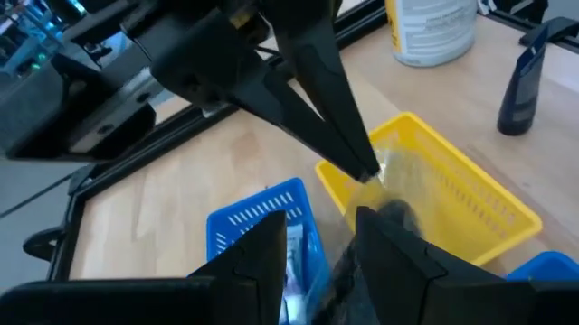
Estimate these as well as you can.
Up/down to aim the gripper at the blue basket at pixel (232, 220) (camera frame):
down
end-effector offset to the yellow basket at pixel (483, 222) (metres; positive means right and up and forward):
[0.157, -0.078, 0.125]
the blue basket at pixel (232, 220) left-right relation to gripper:
left
